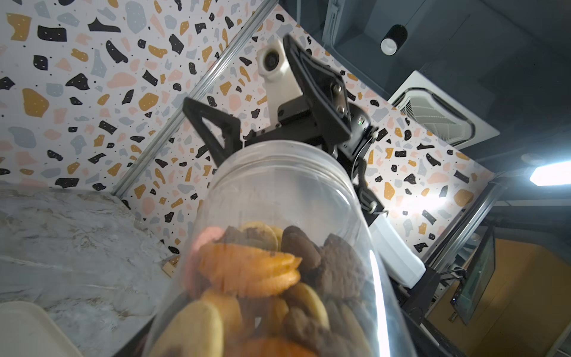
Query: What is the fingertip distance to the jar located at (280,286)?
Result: 4.7 centimetres
